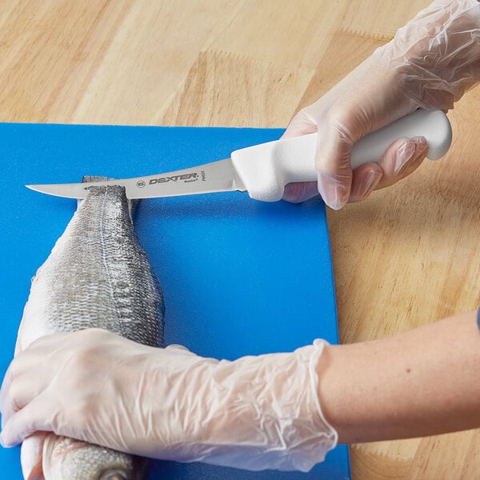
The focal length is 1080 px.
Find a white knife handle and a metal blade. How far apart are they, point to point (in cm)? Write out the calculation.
White knife handle: at (302, 154), depth ≈ 69.3 cm
Metal blade: at (162, 182), depth ≈ 70.5 cm
Gap in the image plane ≈ 9.2 cm
Depth gap = 70.5 - 69.3 = 1.2 cm
Distance = √(gap in the image plane² + depth gap²) = √(9.2² + 1.2²) = 9.3 cm
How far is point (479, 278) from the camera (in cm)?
70.3
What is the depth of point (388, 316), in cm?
68.5
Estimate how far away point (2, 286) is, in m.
0.67
